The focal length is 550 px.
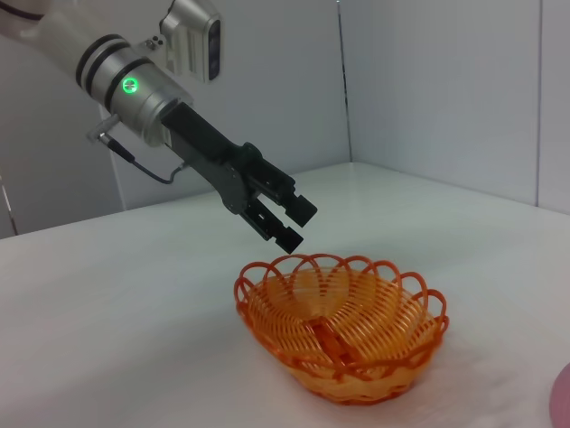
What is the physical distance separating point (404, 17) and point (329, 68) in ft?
0.597

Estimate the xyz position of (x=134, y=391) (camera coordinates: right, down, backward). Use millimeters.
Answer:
(-100, 118, -366)

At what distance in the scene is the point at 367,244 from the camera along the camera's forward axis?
0.569 m

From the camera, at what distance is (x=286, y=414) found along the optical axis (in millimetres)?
325

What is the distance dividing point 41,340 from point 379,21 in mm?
616

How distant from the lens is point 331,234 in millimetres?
612

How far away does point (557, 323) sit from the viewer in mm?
383

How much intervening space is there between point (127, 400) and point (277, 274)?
0.473 ft

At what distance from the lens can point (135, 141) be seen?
2.672 feet

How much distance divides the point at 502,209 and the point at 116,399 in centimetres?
46.1

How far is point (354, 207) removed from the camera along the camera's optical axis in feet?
2.289

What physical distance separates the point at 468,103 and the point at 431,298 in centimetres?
32.9

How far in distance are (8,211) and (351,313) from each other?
2.841 feet

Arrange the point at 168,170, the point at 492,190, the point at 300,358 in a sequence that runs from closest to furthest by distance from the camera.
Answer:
the point at 300,358, the point at 492,190, the point at 168,170

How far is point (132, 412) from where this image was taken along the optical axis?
34.5 centimetres

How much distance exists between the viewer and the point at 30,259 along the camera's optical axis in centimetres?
65.0

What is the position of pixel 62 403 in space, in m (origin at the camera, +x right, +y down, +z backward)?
(-0.146, 0.125, -0.364)

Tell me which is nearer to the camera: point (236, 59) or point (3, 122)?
point (236, 59)

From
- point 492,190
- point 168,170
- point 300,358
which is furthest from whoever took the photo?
point 168,170

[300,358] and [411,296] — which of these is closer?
[300,358]

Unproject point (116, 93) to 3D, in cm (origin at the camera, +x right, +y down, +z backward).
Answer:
(-12.2, -8.7, -39.8)

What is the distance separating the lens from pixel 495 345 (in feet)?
1.204

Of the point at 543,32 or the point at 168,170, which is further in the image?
the point at 168,170
